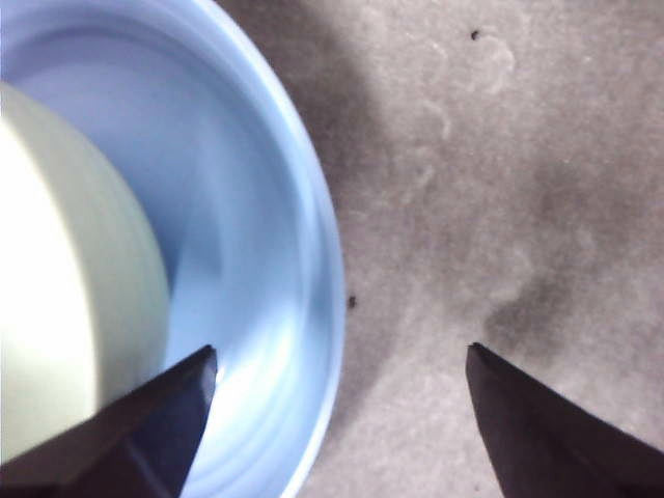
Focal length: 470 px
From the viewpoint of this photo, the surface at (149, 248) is 12.4 cm away.
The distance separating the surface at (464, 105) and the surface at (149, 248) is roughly 9.2 cm.
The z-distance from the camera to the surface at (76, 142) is 11.1 cm.
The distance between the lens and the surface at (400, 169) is 13.4 cm.
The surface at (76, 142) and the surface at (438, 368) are 11.2 cm apart.
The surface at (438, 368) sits 13.8 cm from the camera.
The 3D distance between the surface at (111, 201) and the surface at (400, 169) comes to 7.6 cm.
